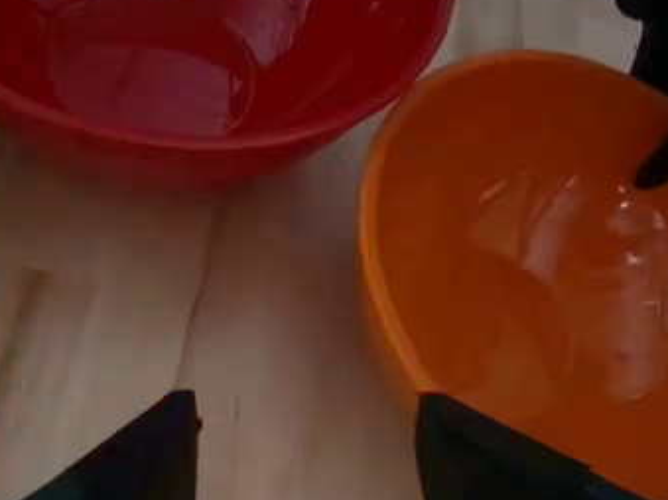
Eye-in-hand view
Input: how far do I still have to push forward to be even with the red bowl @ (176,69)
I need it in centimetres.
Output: 28.1 centimetres.
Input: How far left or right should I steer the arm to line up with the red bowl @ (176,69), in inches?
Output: 2.3 inches left.
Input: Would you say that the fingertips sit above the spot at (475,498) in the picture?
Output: Yes.
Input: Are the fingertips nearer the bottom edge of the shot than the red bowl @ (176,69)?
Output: Yes.
